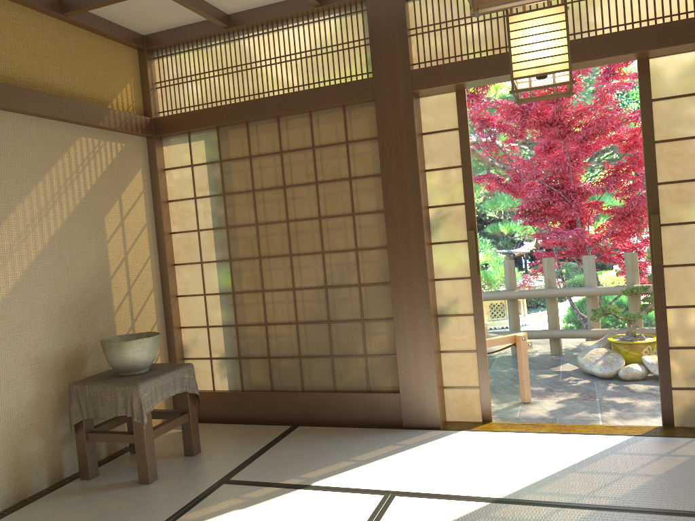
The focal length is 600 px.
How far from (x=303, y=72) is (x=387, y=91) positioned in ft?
2.25

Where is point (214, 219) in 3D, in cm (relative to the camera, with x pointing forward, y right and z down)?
(459, -102, -31)

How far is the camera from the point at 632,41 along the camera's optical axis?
3.45 metres

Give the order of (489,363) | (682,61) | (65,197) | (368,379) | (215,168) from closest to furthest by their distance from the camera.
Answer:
(682,61) → (65,197) → (368,379) → (215,168) → (489,363)

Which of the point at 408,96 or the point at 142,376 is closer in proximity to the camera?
the point at 142,376

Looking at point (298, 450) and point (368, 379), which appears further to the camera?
point (368, 379)

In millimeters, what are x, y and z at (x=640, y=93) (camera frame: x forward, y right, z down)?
(3617, 1760, -1001)

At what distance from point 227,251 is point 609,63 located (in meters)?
2.89

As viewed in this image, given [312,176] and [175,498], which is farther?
[312,176]

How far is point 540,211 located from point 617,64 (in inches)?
81.6

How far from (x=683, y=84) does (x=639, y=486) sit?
7.53 ft

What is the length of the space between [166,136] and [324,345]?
6.65 feet

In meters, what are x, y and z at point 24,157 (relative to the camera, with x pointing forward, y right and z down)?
(3.59, -1.93, -0.61)

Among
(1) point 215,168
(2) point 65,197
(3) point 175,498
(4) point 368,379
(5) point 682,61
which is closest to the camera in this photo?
(3) point 175,498

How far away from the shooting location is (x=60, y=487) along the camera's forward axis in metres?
3.54

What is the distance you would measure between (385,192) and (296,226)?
2.42ft

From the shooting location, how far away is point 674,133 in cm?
358

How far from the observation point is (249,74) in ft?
14.5

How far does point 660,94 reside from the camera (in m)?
3.59

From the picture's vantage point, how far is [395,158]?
397 cm

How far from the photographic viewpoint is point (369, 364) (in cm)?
423

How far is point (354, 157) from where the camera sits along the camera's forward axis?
13.7 ft

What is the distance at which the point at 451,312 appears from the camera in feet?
13.5
